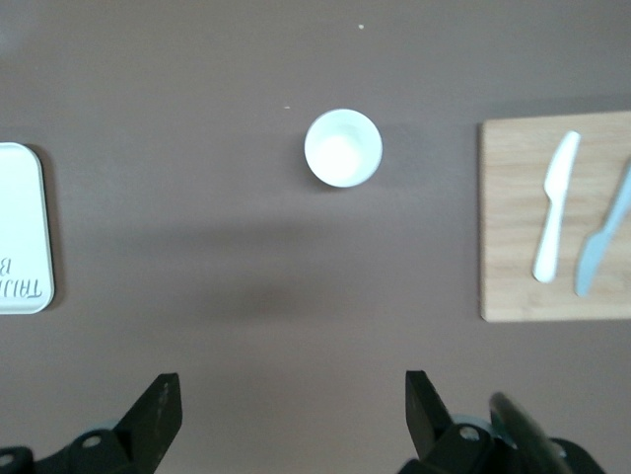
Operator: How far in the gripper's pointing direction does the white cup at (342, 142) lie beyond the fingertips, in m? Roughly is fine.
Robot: Still 0.28 m.
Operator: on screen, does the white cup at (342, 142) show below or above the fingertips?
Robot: In the picture, the white cup at (342, 142) is above the fingertips.
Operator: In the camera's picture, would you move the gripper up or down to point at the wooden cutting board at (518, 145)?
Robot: The gripper should go up.
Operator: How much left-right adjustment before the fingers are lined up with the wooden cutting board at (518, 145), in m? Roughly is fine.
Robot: Approximately 0.25 m to the right.
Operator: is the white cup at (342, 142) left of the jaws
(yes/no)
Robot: no
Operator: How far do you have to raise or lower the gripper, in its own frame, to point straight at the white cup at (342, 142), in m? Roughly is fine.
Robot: Move 0.14 m up.
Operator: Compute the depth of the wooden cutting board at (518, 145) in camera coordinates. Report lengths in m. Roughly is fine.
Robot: Roughly 0.44 m from the viewpoint.
